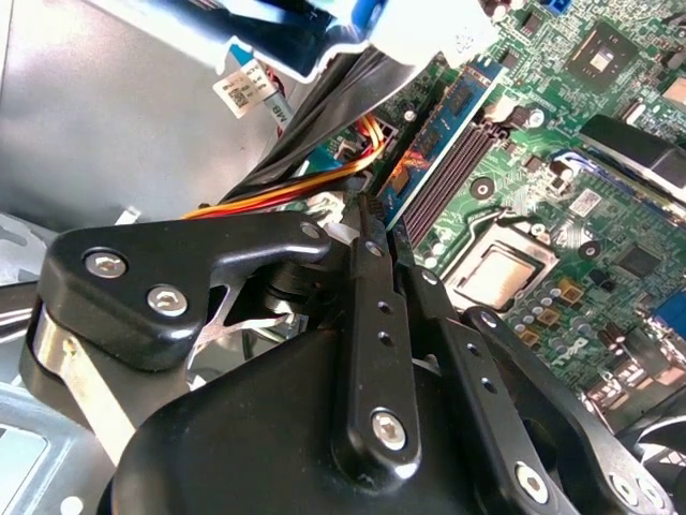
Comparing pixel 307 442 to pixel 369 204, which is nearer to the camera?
pixel 307 442

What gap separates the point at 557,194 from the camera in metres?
0.212

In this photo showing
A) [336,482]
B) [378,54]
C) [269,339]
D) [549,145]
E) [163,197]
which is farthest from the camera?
[269,339]

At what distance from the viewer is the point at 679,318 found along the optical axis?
0.241 meters

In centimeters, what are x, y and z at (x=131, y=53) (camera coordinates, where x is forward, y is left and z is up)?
(19.1, 9.6, 9.1)

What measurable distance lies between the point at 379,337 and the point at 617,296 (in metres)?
0.223

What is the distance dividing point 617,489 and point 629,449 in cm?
19.7

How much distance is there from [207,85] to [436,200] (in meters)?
0.122

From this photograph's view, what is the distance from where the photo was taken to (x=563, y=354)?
0.892 ft

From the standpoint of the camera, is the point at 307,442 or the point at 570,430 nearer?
the point at 307,442

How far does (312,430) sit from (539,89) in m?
0.180

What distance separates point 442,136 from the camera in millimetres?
151

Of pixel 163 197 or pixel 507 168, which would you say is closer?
pixel 507 168

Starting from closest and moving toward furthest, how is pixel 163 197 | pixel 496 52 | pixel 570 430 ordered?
pixel 570 430 → pixel 496 52 → pixel 163 197

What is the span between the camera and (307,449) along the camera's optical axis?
0.064 metres

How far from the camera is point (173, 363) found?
0.242 ft

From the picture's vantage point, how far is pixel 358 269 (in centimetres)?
11.4

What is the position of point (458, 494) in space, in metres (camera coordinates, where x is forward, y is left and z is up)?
(0.068, -0.019, -0.039)

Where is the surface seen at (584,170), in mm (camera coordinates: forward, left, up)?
(205, -119, 41)

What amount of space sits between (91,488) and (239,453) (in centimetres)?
11.9

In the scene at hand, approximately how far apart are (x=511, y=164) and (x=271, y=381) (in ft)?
0.570

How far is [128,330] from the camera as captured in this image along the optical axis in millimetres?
68

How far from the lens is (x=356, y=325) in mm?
87
